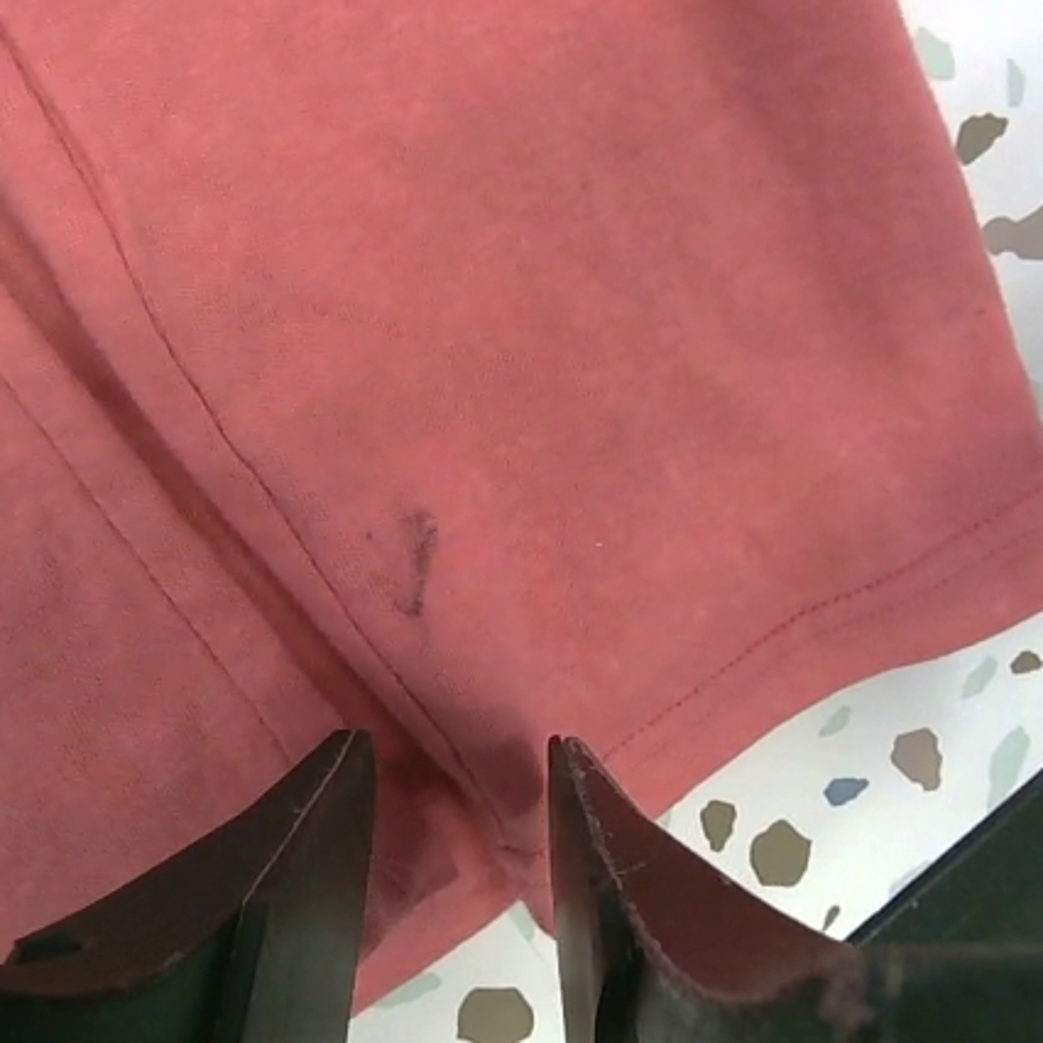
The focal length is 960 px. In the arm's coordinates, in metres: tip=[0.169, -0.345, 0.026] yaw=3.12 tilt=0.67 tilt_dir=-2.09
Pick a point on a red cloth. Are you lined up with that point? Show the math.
Red cloth: pixel (446, 295)
Spot straight below the gripper: (444, 736)
Offset right in the image: about 0.003 m
Offset up in the image: about 0.069 m
Image right, in the arm's axes = (cos(yaw), sin(yaw)) = (cos(3.12), sin(3.12)) = (-1.000, 0.022)
Image up, in the arm's axes = (-sin(yaw), cos(yaw)) = (-0.022, -1.000)
Move = offset right * image right + offset up * image up = 0.003 * (-1.000, 0.022) + 0.069 * (-0.022, -1.000) = (-0.005, -0.069) m
Target = tip + move = (0.169, -0.345) + (-0.005, -0.069) = (0.164, -0.414) m
Length of the move = sqrt((-0.005)^2 + (-0.069)^2) = 0.069 m
Lined up (within 0.02 m)? 0.069 >= 0.02, so no
